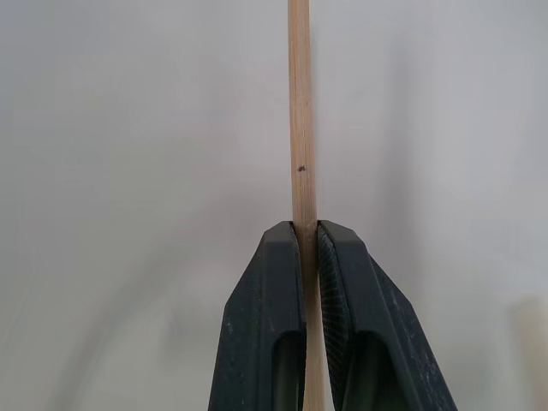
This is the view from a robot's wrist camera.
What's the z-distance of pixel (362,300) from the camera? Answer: From the viewpoint of this photo, pixel (362,300) is 6.5cm away.
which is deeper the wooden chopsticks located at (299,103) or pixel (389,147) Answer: In terms of distance to the camera, between the wooden chopsticks located at (299,103) and pixel (389,147) the larger belongs to pixel (389,147).
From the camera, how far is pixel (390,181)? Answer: The estimated depth of pixel (390,181) from the camera is 16.0cm.
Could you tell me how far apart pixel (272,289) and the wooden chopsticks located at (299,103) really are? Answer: Straight-line distance, pixel (272,289) to the wooden chopsticks located at (299,103): 5.6cm.
